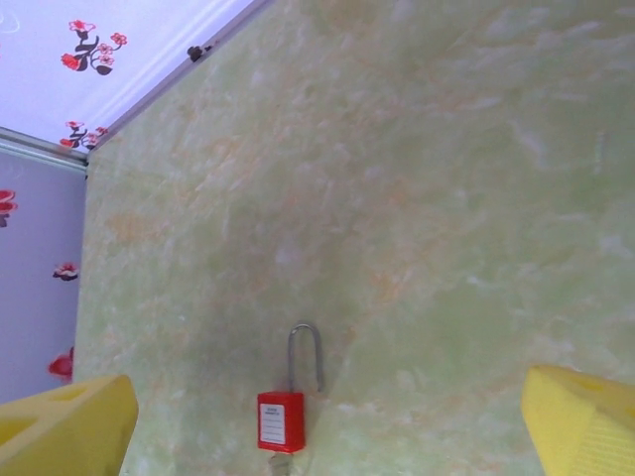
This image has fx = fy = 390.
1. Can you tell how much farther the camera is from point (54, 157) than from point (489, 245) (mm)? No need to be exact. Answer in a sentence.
Depth difference is 496 millimeters.
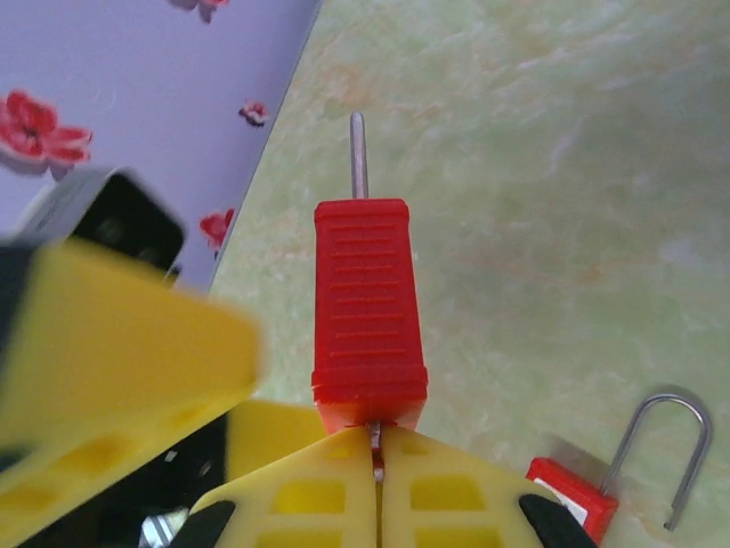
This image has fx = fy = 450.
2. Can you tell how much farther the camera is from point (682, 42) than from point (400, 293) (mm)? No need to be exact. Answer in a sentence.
Depth difference is 167 millimeters.
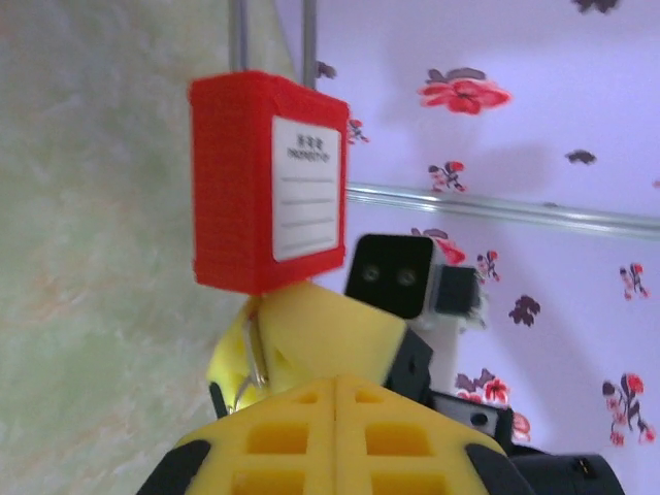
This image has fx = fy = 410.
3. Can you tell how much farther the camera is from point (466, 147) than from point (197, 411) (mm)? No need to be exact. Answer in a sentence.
Depth difference is 247 millimeters.
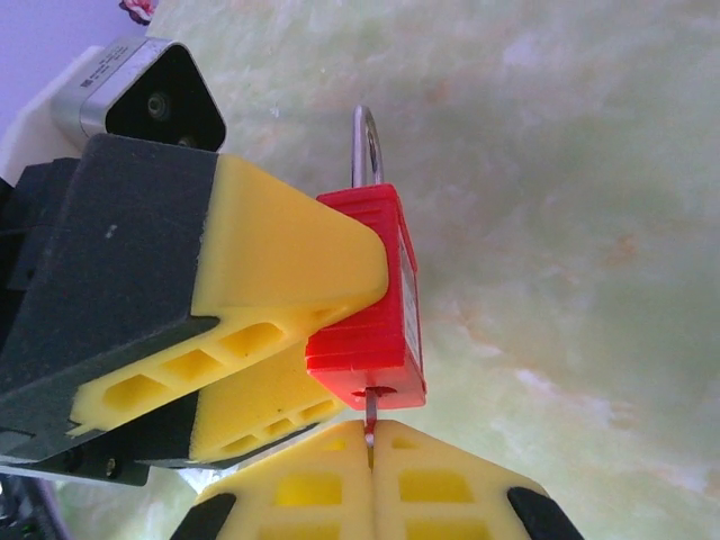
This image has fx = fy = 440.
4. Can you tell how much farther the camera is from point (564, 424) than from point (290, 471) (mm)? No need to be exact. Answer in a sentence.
Depth difference is 86 millimeters.
